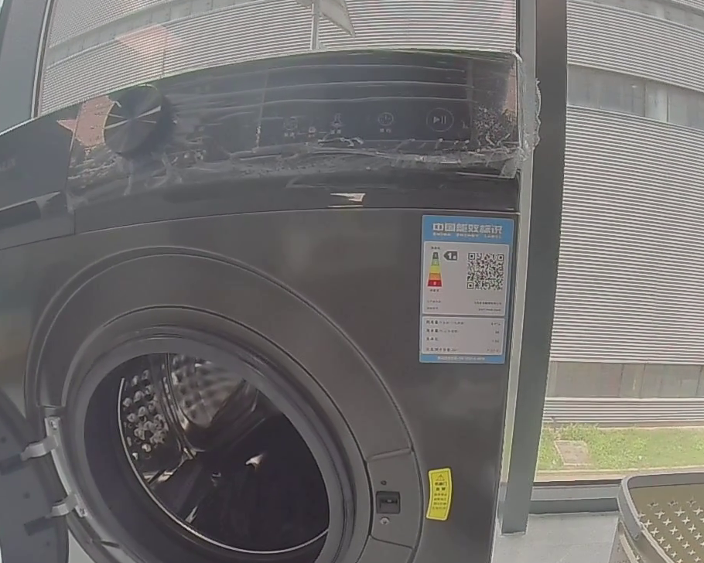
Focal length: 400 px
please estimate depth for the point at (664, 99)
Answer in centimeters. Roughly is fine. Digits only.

76

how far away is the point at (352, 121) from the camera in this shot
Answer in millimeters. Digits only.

286

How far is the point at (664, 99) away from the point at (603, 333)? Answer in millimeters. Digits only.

605

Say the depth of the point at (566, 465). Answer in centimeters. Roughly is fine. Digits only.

90

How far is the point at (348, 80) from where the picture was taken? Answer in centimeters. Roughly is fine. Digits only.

29

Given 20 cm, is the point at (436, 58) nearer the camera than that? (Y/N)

N

